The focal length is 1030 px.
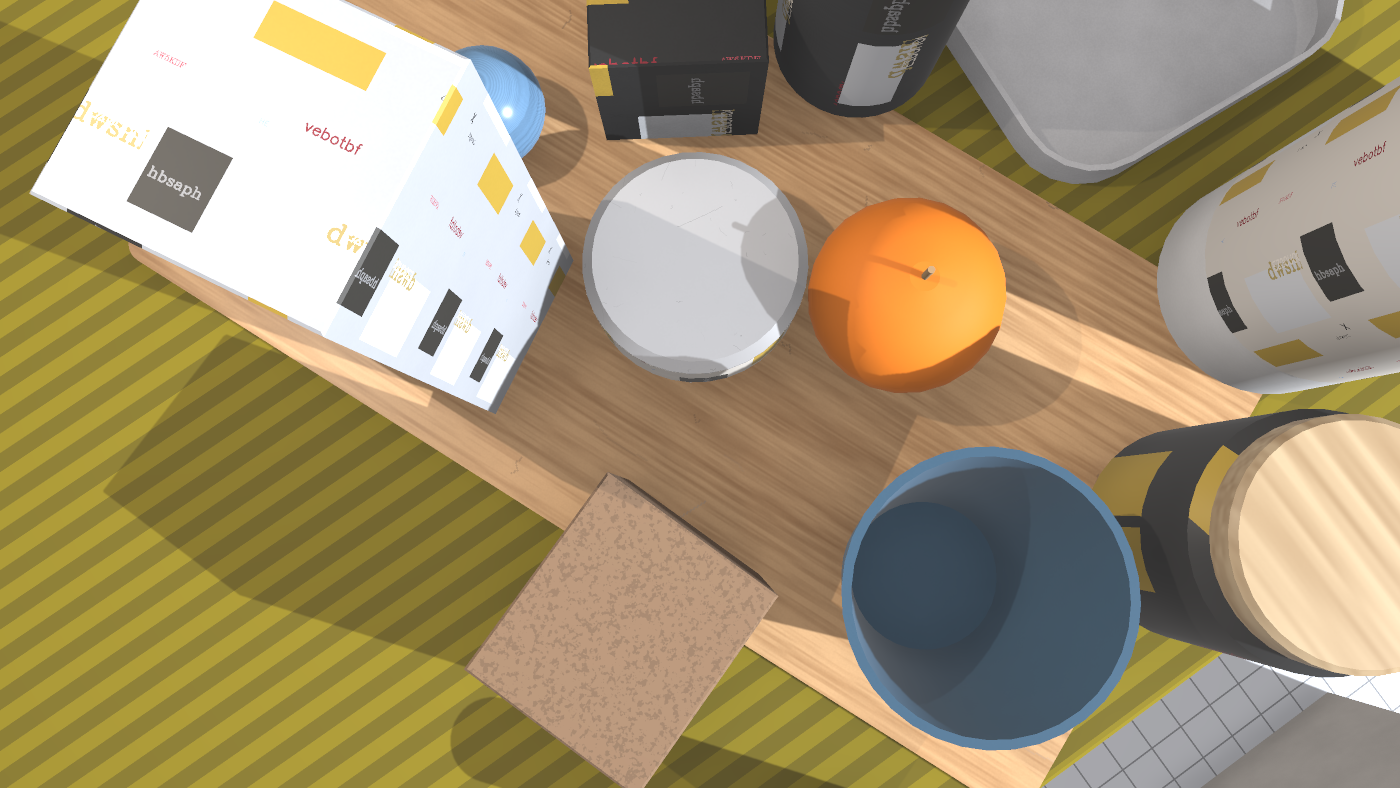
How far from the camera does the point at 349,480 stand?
410 mm

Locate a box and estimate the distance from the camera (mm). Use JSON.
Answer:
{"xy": [321, 181], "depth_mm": 225}

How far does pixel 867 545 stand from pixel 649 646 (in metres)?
0.126

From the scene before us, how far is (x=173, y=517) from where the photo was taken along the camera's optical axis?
0.408 meters

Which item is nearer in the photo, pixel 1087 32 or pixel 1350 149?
pixel 1350 149

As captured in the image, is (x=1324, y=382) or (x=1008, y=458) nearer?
(x=1008, y=458)

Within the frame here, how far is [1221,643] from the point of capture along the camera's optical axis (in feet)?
1.073

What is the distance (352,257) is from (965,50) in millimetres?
289

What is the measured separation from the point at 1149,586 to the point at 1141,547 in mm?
14

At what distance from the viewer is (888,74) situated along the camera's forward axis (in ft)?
1.236

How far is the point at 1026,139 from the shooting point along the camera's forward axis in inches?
16.20

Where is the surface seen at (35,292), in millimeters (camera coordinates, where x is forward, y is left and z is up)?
(418, 271, 41)

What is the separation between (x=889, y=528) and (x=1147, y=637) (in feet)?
0.363

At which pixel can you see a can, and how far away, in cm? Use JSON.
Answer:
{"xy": [695, 266], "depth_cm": 38.1}

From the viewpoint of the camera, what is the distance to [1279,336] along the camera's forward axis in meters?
0.350

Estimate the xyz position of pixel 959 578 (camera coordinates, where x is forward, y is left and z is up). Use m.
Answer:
(0.399, -0.101, -0.072)

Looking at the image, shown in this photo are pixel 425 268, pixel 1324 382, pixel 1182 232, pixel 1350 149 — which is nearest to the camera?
pixel 425 268

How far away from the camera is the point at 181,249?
0.732 ft

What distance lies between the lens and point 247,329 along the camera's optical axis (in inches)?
16.29
